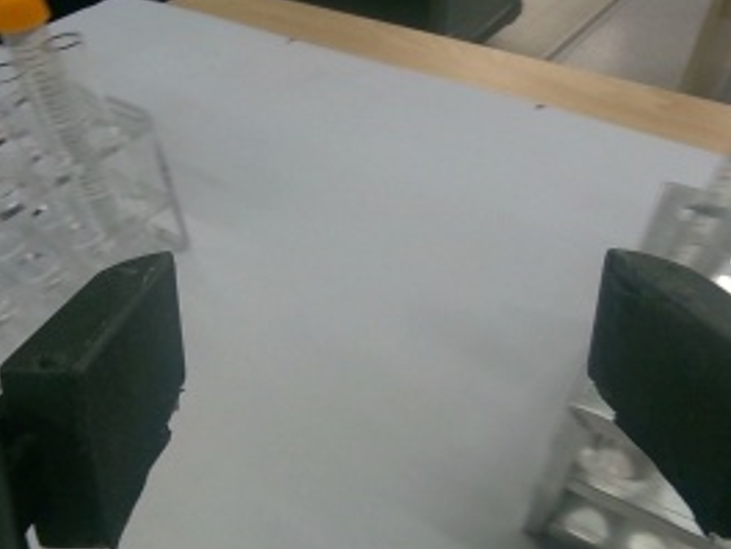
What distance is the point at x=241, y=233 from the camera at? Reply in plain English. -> The z-distance from the camera to the point at x=241, y=233 is 30.2 cm.
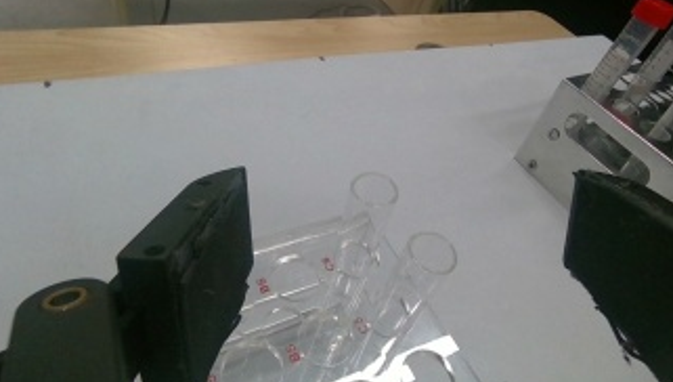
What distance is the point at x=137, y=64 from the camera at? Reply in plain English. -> The z-distance from the camera to the point at x=137, y=64 is 37.2 cm.
